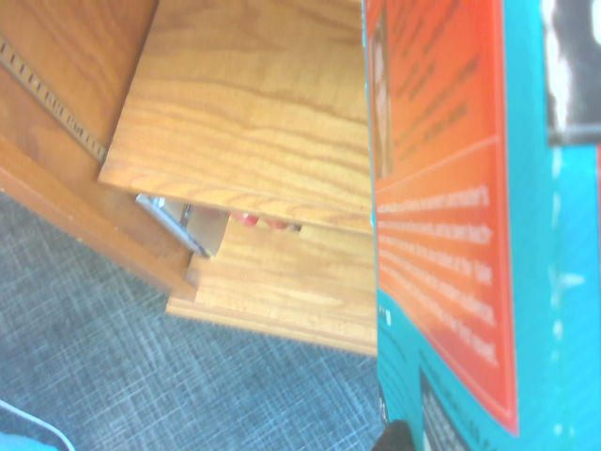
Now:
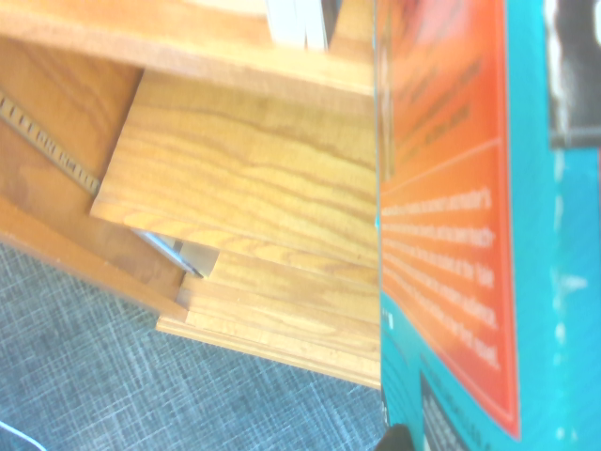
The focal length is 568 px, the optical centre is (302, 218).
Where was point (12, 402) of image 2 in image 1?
[28, 390]
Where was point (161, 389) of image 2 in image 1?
[174, 370]
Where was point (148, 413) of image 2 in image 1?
[163, 395]
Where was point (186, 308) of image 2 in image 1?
[195, 288]
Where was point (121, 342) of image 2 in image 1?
[132, 327]
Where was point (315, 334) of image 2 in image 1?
[323, 307]
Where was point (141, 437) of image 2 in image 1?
[156, 418]
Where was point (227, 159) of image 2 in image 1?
[229, 122]
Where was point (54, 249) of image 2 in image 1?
[67, 208]
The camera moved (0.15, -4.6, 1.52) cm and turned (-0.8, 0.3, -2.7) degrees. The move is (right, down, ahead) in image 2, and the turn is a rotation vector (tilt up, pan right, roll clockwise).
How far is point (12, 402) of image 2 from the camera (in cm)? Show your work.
In image 1: (28, 390)
Lens distortion: small
Without the rotation = (28, 390) rotated by (0.8, -0.3, 2.7) degrees = (18, 369)
Parallax in y = 369 − 402 = -33 px
Pixels from centre = 369 − 218 = 151 px
Depth = (focal length × move down − pixels from centre × move ahead) / parallax = (568 × (-4.6) − 151 × 1.52) / (-33) = (-2612.8 − 229.52) / (-33) = -2842.32 / (-33) = 86.1 cm
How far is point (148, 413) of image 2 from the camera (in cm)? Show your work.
In image 1: (163, 395)
Lens distortion: small
Without the rotation = (163, 395) rotated by (0.8, -0.3, 2.7) degrees = (152, 380)
Parallax in y = 380 − 413 = -33 px
Pixels from centre = 380 − 218 = 162 px
Depth = (focal length × move down − pixels from centre × move ahead) / parallax = (568 × (-4.6) − 162 × 1.52) / (-33) = (-2612.8 − 246.24) / (-33) = -2859.04 / (-33) = 86.6 cm
